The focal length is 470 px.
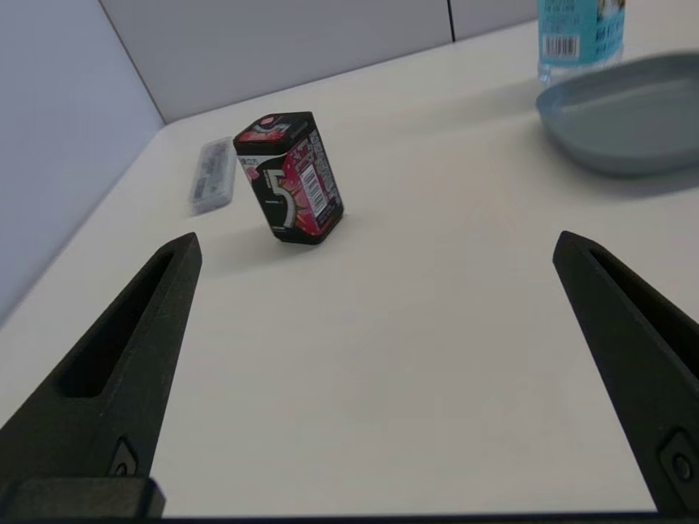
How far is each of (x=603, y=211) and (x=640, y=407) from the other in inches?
8.59

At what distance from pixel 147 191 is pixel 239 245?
0.636 ft

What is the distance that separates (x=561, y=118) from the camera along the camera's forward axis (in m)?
0.355

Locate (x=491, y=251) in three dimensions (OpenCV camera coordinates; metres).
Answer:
(0.083, -0.006, 0.274)

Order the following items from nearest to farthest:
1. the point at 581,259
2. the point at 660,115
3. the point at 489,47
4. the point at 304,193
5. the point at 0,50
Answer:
the point at 581,259 → the point at 304,193 → the point at 660,115 → the point at 0,50 → the point at 489,47

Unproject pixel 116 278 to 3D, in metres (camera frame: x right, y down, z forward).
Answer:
(-0.185, 0.013, 0.370)

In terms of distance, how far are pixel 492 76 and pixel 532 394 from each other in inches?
14.64

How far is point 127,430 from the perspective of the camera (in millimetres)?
76

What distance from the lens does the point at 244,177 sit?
1.472 feet

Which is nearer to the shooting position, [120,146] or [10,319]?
[10,319]

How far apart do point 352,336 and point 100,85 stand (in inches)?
18.62

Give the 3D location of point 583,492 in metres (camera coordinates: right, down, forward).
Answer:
(0.083, 0.082, 0.164)

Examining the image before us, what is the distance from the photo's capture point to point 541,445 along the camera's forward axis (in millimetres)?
181

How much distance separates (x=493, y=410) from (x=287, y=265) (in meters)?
0.170

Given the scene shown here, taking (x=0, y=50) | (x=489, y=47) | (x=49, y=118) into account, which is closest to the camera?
(x=0, y=50)

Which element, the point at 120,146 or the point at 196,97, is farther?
the point at 196,97

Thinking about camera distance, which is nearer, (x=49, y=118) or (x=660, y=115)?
(x=660, y=115)

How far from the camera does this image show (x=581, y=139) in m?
0.332

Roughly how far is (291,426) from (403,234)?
0.478 ft

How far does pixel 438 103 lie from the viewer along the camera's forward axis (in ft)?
1.501

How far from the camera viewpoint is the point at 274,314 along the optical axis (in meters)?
0.284

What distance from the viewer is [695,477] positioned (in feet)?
0.234

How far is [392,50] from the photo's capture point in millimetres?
600
